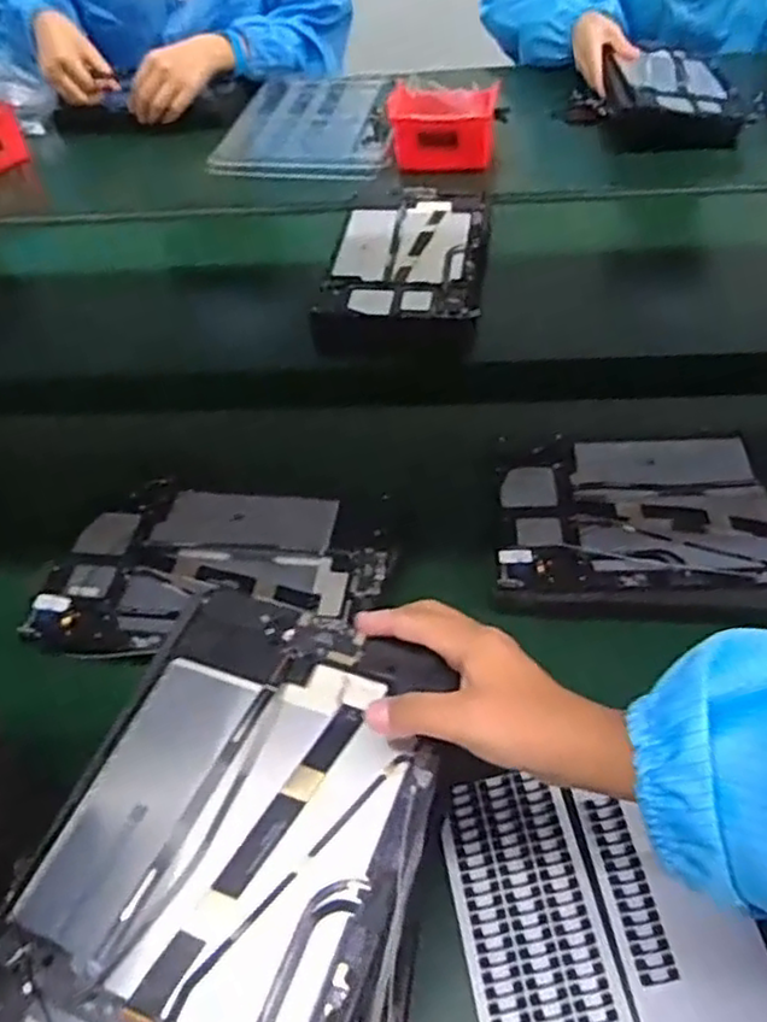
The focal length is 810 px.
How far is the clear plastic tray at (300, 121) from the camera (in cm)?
111.4
